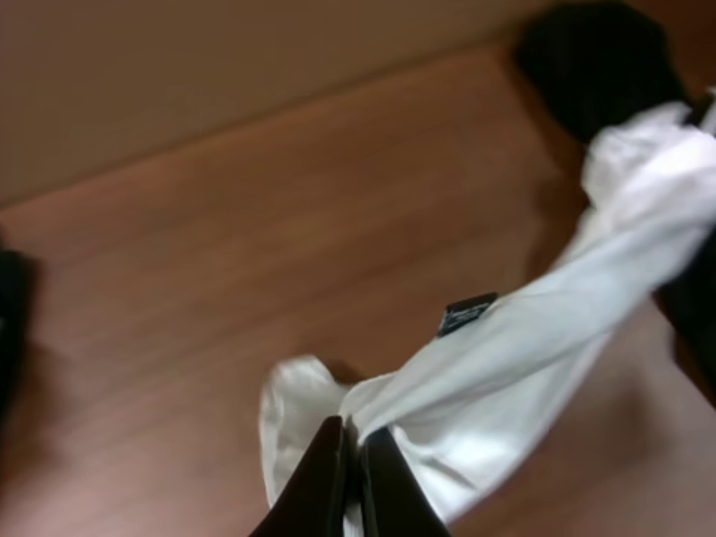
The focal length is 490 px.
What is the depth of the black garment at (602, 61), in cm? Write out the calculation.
Actual span ≈ 14.9 cm
Opposite edges: (538, 89), (665, 34)
Span in pixels = √((665 − 538)² + (89 − 34)²) = 138 px
Distance = focal length × actual span ÷ span in pixels = 490 × 14.9 ÷ 138 = 52.9 cm
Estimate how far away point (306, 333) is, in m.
0.440
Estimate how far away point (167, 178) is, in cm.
51.4
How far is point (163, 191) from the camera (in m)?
0.507
